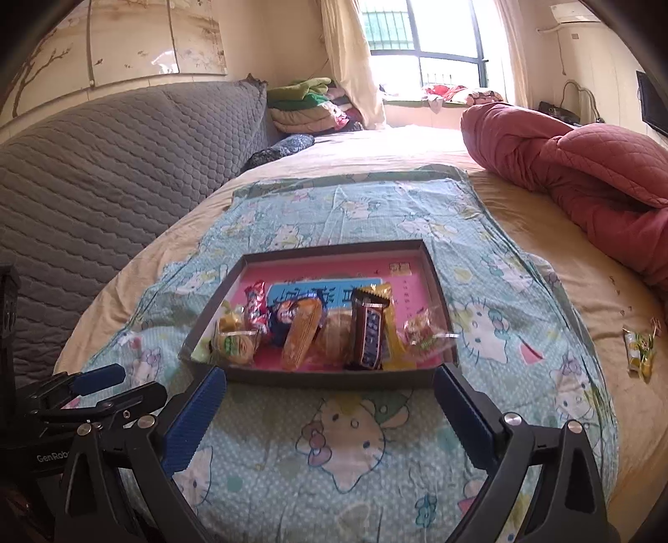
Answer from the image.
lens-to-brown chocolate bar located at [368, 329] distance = 0.235 m.
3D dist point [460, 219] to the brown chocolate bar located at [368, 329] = 0.379 m.
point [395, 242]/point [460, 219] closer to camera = Point [395, 242].
